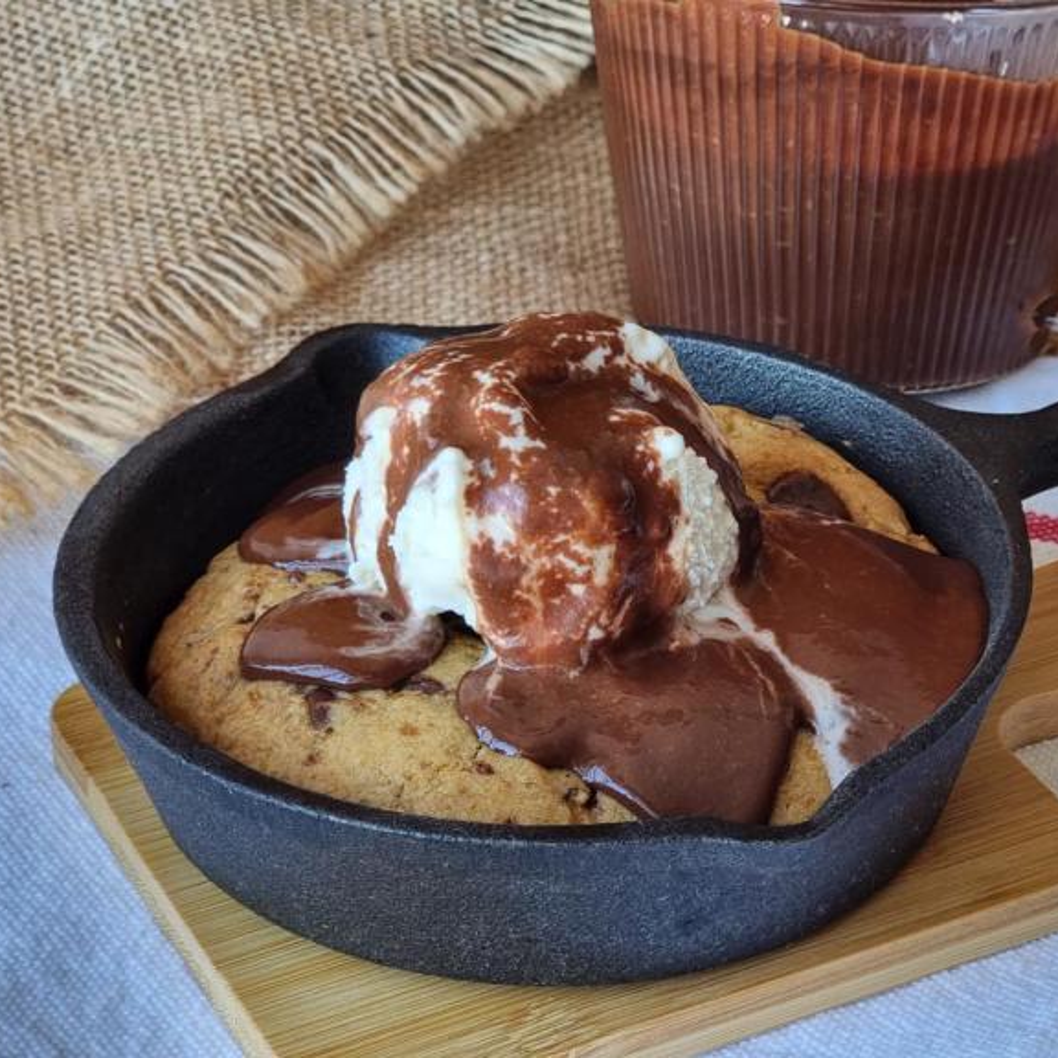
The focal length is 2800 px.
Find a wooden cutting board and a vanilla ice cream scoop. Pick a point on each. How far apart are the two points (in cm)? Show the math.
Wooden cutting board: pixel (853, 957), depth ≈ 44.1 cm
Vanilla ice cream scoop: pixel (546, 487), depth ≈ 44.2 cm
Gap in the image plane ≈ 8.8 cm
Depth gap = 44.2 - 44.1 = 0.1 cm
Distance = sqrt(gap in the image plane^2 + depth gap^2) = sqrt(8.8^2 + 0.1^2) = 8.8 cm
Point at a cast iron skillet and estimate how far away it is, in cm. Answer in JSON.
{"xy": [638, 860], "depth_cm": 40.6}
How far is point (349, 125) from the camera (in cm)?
63.6
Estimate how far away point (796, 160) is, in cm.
57.0
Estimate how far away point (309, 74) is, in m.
0.635
